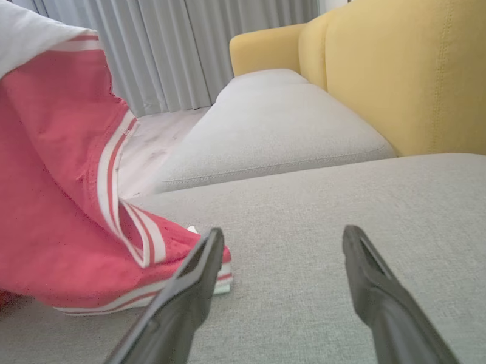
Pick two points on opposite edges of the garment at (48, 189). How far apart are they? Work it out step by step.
Actual span ≈ 20.4 cm
Edges: (42, 301), (56, 44)
Span in the image = √((56 - 42)² + (301 - 44)²) = 257 px
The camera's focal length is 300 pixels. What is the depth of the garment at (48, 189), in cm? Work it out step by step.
Depth = focal length × actual span / span in the image = 300 × 20.4 / 257 = 23.8 cm
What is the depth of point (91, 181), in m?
0.227
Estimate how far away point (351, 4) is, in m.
1.119
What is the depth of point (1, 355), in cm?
22.0
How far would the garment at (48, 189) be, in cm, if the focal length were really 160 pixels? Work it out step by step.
Depth = focal length × actual span / span in the image = 160 × 20.4 / 257 = 12.7 cm
